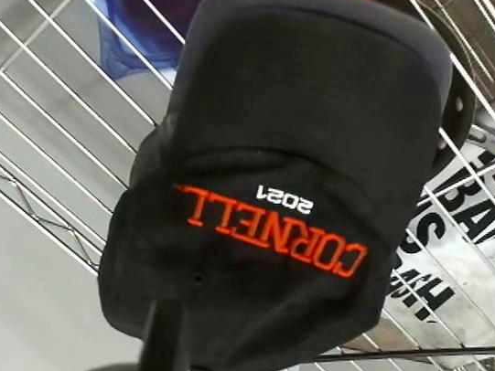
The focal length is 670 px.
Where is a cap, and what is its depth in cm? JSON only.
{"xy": [280, 164], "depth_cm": 36.5}
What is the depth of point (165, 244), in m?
0.382
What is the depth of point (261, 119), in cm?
36.5
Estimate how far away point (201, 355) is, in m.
0.392
